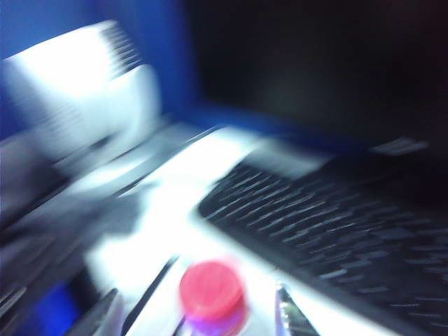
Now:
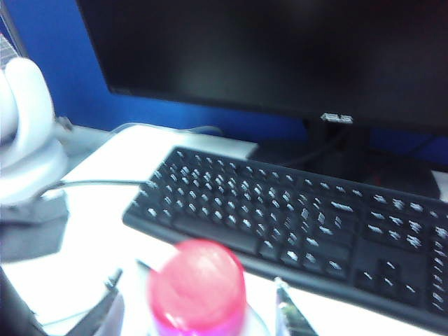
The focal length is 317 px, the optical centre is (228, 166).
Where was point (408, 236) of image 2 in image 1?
out of view
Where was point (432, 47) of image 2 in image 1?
out of view
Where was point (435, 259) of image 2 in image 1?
out of view
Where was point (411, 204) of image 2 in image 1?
out of view
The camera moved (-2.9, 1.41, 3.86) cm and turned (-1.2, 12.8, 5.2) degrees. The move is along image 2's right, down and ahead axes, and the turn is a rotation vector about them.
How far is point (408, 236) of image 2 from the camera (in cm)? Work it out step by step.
Same point in image 1: out of view, so can't triangulate
Depth ≈ 34.5 cm
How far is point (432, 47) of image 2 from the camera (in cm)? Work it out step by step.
Same point in image 1: out of view, so can't triangulate
Depth ≈ 26.6 cm
